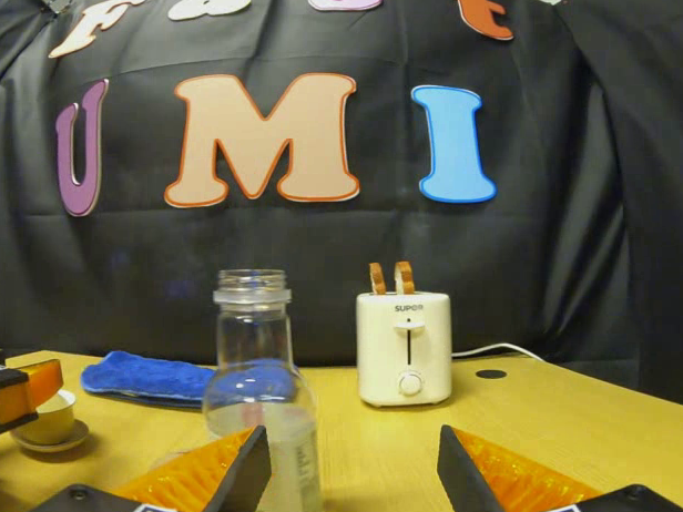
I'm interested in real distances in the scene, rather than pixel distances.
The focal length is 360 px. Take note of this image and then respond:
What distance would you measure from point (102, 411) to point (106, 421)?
1.65 inches

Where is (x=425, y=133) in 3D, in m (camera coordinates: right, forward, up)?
(0.169, 0.677, 0.290)

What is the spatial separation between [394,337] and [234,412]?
0.306 metres

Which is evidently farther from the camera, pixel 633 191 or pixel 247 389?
pixel 633 191

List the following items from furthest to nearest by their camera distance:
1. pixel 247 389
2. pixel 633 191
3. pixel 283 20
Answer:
1. pixel 283 20
2. pixel 633 191
3. pixel 247 389

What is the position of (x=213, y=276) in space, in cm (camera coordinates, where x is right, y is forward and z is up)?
(-24.6, 64.6, -4.2)

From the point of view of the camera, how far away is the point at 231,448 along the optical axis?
0.387ft

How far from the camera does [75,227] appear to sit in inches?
24.17

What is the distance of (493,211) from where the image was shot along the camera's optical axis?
2.187 feet

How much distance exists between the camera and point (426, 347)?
0.428 meters

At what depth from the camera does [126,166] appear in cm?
63.2

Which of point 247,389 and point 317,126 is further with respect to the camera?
point 317,126

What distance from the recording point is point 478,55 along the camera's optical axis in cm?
69.8

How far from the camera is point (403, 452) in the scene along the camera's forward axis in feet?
1.005

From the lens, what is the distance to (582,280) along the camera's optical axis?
25.08 inches

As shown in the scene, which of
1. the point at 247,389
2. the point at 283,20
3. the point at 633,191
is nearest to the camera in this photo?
the point at 247,389

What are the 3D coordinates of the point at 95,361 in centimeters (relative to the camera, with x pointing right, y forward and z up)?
(-53.2, 59.2, -24.2)

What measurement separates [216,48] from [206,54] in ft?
0.098

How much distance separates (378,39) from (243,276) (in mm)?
794

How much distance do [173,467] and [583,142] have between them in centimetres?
93.2

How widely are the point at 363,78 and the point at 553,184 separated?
0.487m

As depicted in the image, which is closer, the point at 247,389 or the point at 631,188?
the point at 247,389

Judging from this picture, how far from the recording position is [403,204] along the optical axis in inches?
26.26
